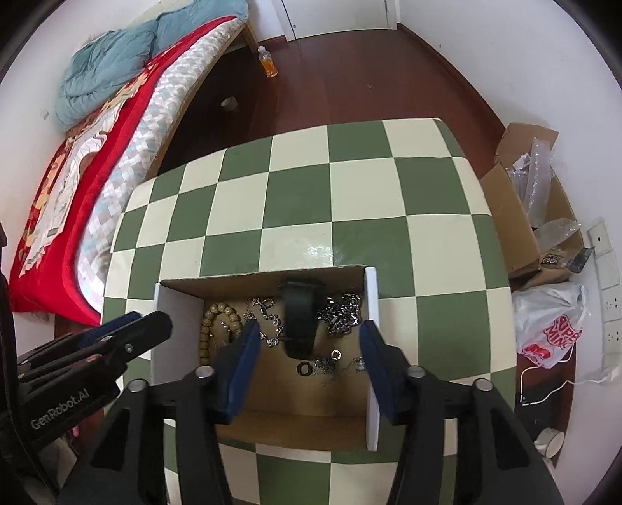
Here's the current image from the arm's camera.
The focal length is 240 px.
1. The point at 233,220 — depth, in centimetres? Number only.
26.9
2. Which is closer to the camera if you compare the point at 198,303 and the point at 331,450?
point at 331,450
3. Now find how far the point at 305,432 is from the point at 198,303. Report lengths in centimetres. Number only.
16.6
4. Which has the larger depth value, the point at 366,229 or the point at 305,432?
point at 366,229
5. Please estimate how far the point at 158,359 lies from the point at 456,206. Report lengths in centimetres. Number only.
32.3
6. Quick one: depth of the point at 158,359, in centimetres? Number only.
16.5
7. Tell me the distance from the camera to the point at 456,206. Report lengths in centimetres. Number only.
21.4
